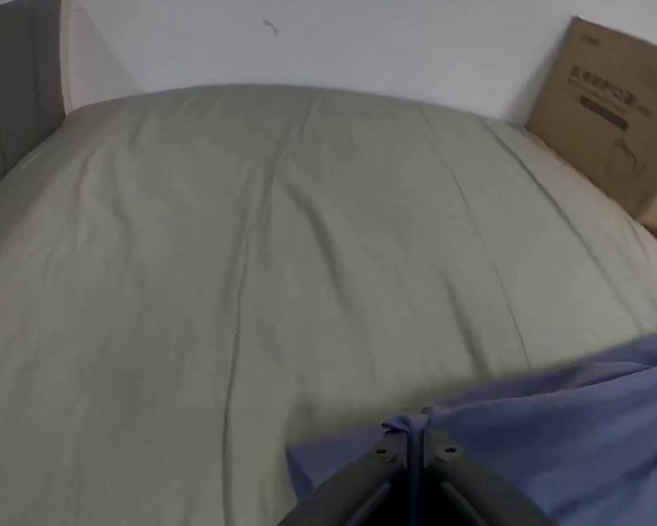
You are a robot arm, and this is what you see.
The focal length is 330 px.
[request] For the spot at (x=298, y=79) and the spot at (x=197, y=465), how much farther from the camera is the first?
[reply] 0.682 m
[request] Work out how far the spot at (x=449, y=486) is from the camera's viewpoint.
[reply] 0.065 m
[request] Find the distance between the spot at (x=653, y=317) and the camera.
[reply] 0.301 m
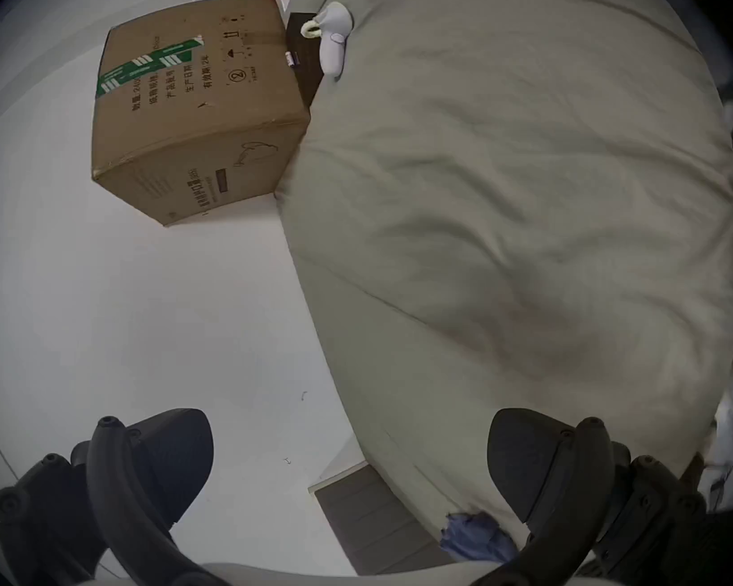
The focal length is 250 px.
[request] For the spot at (x=394, y=473) and the spot at (x=556, y=217), how much farther from the camera is the first?
[reply] 0.615 m
[request] Work out how far the spot at (x=440, y=473) is from the camera's viewpoint.
[reply] 0.455 m
[request] Find the distance between the spot at (x=497, y=147) and the camera.
[reply] 0.182 m
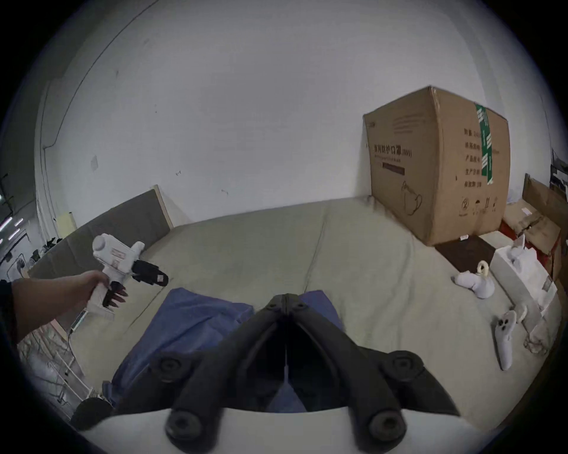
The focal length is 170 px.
[request] For the spot at (x=146, y=149) and the spot at (x=291, y=261), how much farther from the camera is the first?
[reply] 0.434 m
[request] Work out how far the spot at (x=382, y=120) is from the camera's viewpoint.
[reply] 0.571 m
[request] Find the distance between the spot at (x=312, y=226) and the camera.
[reply] 0.700 m
